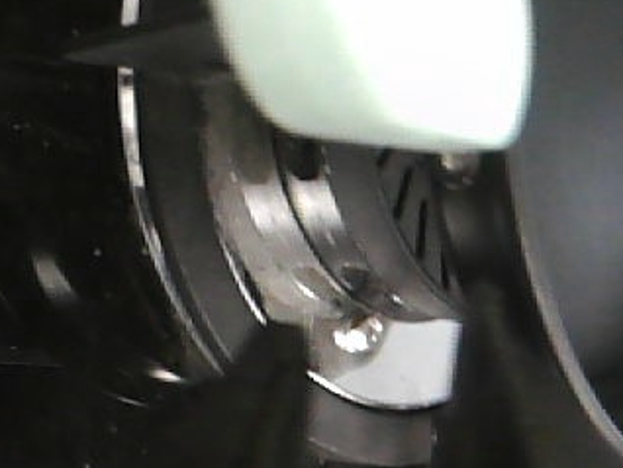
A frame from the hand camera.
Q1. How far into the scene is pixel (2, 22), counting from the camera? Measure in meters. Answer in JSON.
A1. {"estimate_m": 0.183}

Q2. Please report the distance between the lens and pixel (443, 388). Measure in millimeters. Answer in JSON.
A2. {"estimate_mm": 256}

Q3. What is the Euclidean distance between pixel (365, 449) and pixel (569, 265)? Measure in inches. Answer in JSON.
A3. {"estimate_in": 2.8}

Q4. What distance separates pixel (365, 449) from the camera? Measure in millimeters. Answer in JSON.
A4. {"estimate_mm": 236}

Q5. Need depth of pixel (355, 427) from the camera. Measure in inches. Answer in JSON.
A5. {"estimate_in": 9.2}

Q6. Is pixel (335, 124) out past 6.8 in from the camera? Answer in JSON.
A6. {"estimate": false}

